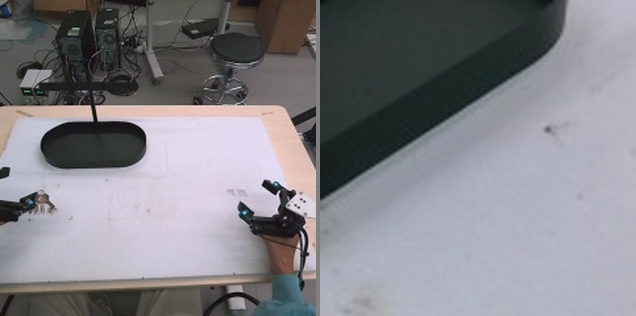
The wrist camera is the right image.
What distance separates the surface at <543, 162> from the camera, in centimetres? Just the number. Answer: 29.4
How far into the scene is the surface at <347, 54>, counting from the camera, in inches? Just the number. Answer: 13.9
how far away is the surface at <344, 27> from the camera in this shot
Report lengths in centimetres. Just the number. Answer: 37.3
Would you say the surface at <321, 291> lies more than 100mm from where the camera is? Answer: yes
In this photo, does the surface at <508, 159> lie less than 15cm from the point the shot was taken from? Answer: no
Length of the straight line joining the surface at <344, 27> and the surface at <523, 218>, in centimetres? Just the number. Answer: 17.5
